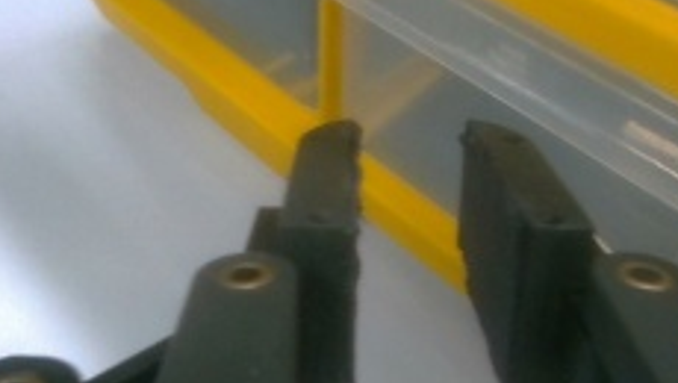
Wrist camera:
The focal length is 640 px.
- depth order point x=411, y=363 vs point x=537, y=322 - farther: point x=411, y=363
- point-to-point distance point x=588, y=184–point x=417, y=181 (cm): 6
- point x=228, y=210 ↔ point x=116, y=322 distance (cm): 5
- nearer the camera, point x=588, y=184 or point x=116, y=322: point x=588, y=184
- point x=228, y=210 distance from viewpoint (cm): 23
